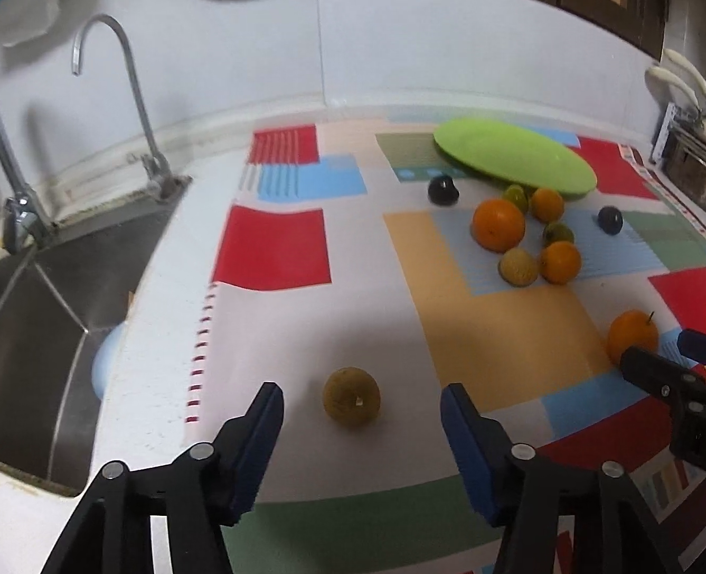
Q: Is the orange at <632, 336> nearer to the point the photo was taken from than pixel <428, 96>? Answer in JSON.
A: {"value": true}
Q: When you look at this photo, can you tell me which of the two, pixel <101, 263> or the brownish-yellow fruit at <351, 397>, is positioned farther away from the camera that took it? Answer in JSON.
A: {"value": "pixel <101, 263>"}
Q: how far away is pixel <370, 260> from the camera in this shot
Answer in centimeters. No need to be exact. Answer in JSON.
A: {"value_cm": 23}
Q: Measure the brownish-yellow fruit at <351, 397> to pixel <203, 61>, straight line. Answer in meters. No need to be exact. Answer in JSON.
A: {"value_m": 0.45}
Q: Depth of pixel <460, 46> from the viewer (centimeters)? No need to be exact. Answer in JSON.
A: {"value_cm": 35}
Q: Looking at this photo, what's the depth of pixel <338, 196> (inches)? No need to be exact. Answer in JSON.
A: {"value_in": 12}
